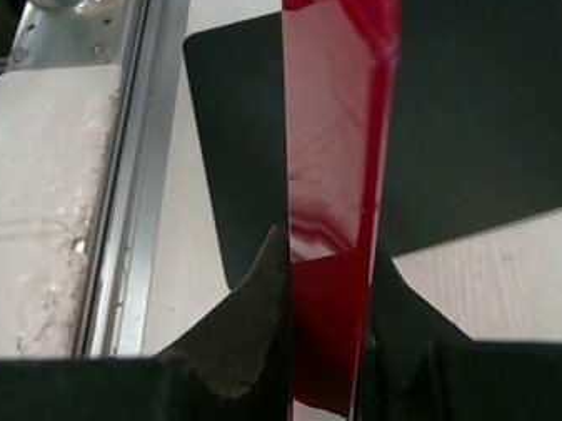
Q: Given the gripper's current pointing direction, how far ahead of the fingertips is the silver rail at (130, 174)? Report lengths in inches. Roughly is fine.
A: 8 in
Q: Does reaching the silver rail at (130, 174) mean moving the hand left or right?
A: left
